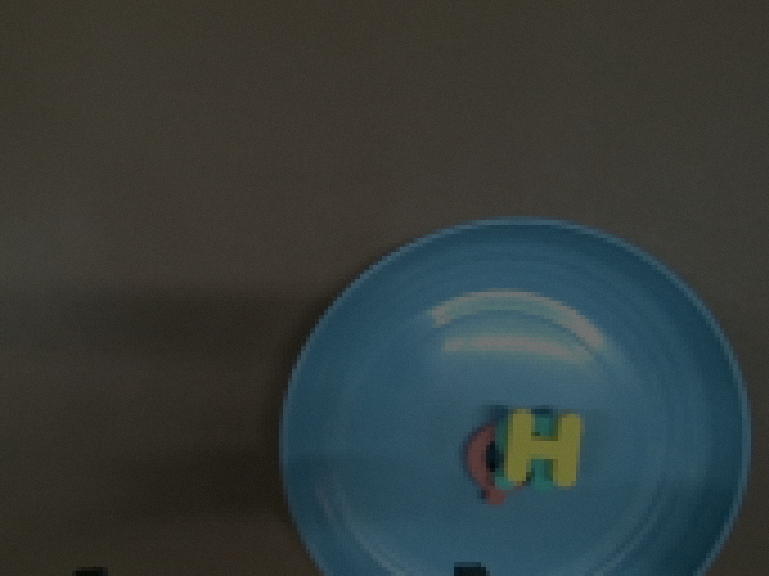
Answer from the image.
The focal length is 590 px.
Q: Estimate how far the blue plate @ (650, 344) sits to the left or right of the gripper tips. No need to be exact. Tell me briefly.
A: Roughly 6 inches to the right for the blue plate @ (650, 344).
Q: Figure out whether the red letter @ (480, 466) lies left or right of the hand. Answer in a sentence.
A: It's right for the red letter @ (480, 466).
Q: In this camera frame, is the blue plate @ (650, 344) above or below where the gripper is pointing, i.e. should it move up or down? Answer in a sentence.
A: Nudge it up.
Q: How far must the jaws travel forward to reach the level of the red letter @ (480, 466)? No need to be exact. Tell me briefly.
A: About 4 inches.
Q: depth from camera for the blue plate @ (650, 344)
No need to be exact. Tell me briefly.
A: Estimated at 10 inches.
